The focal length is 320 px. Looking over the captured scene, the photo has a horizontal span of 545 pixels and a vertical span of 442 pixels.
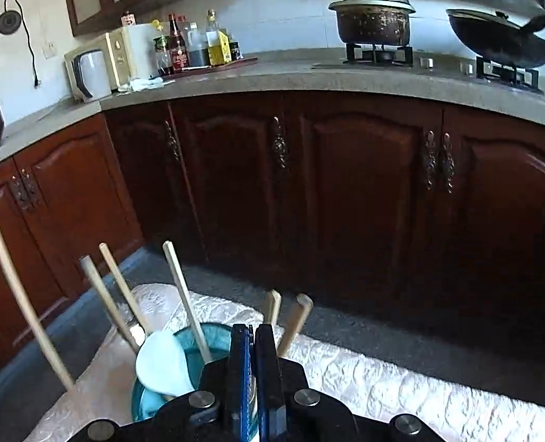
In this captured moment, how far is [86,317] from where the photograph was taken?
1170 mm

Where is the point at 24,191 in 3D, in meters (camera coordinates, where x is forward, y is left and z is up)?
(0.891, 0.862, 0.129)

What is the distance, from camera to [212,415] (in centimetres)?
7.0

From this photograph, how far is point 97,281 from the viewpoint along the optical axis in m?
0.217

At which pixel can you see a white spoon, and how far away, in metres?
(162, 364), 0.245 metres

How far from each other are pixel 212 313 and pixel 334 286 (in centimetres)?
71.4

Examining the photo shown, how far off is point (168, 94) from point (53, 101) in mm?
943

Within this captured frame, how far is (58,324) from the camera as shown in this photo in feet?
3.551

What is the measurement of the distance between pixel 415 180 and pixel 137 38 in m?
1.236

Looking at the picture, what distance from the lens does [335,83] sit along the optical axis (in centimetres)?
69.3

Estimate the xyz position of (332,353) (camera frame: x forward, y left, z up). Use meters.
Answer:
(0.329, -0.068, -0.143)

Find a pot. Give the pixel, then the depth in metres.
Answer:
(372, 21), 0.720 metres

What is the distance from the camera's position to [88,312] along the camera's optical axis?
119.8cm

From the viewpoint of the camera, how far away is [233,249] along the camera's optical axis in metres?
1.196

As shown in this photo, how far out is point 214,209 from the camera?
1.127 meters

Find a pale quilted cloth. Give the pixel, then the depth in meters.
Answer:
(475, 430), 0.226 meters

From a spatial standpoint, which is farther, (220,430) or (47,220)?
(47,220)

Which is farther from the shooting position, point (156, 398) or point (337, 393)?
point (337, 393)

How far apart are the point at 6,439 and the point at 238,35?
6.279 feet

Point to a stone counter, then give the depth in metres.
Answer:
(293, 80), 0.738 metres

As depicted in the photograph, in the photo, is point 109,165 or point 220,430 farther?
point 109,165
